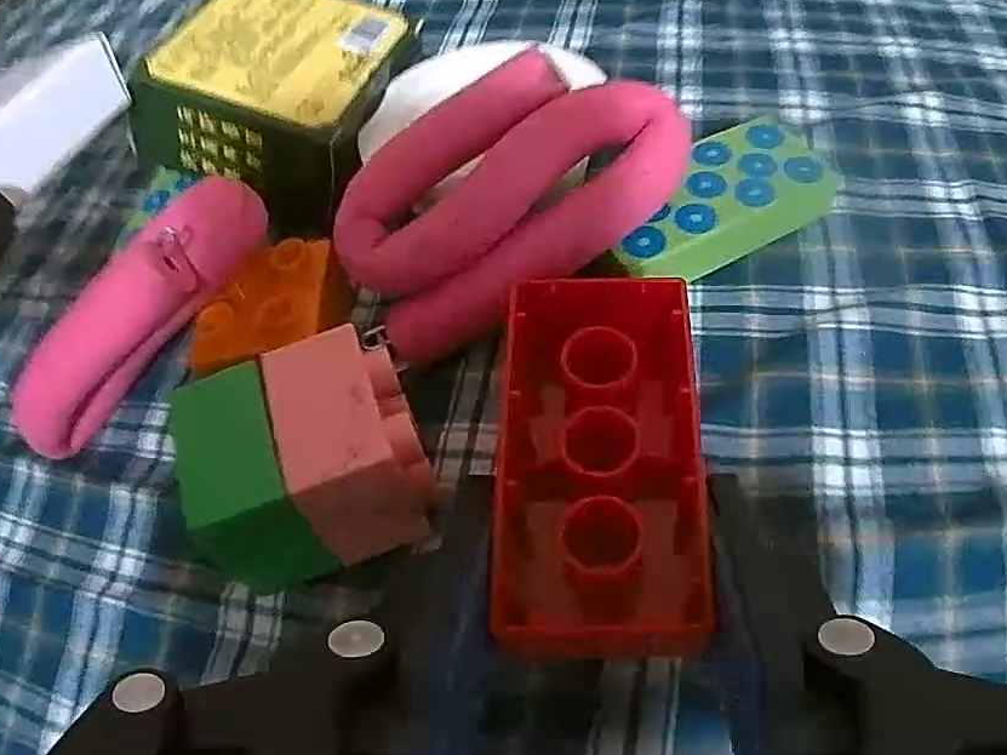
Query: Guess how far the plastic brick at (600, 541) is from the lens. In inches, please. Round it.
Result: 4 inches
Query: 2 inches of clearance, enough for the plastic brick at (600, 541)?
a: No
b: Yes
Result: b
